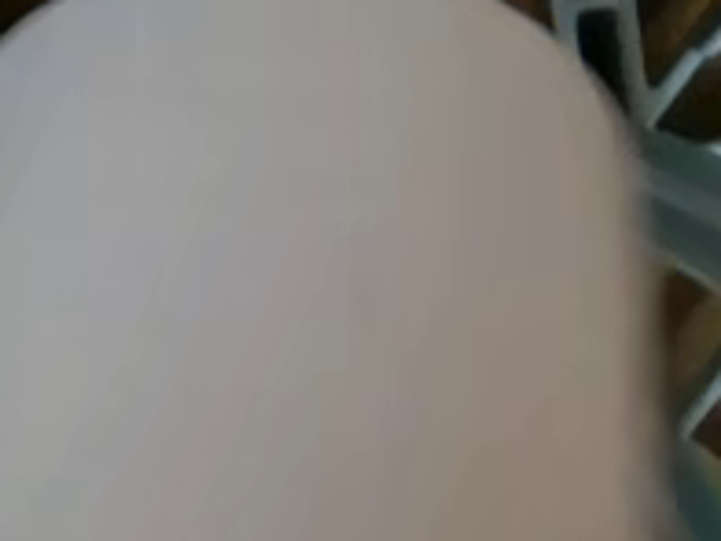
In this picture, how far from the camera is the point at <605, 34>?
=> ~19.0 centimeters
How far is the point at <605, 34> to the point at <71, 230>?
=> ~11.6 centimeters
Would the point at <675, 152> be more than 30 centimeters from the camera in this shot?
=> No
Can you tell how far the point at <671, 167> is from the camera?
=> ~15.9 centimeters
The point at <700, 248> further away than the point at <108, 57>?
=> Yes
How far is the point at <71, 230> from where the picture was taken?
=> ~9.7 centimeters
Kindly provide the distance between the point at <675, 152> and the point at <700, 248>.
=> ~3.2 centimeters
